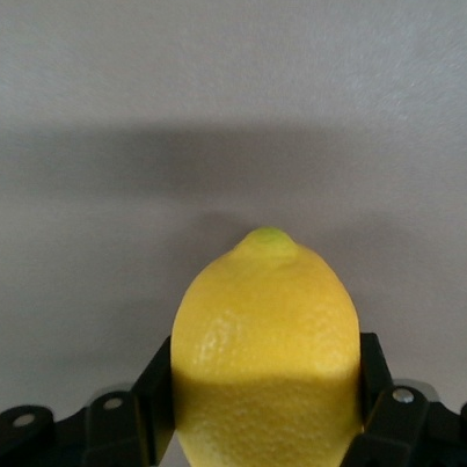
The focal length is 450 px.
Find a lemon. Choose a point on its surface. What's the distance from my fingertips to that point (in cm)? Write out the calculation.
Where the fingertips would meet: pixel (271, 353), depth ≈ 16.4 cm
Lemon: pixel (265, 333), depth ≈ 12.7 cm
Ahead = object depth - fingertip depth = 12.7 - 16.4 = -3.7 cm
Right of the fingertips ≈ 0.1 cm
Down from the fingertips ≈ -1.9 cm
Straight-line distance = √(ahead² + right² + down²) = √((-3.7)² + 0.1² + (-1.9)²) = 4.2 cm
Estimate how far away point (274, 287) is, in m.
0.135
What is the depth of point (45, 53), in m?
0.184
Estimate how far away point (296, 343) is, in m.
0.127
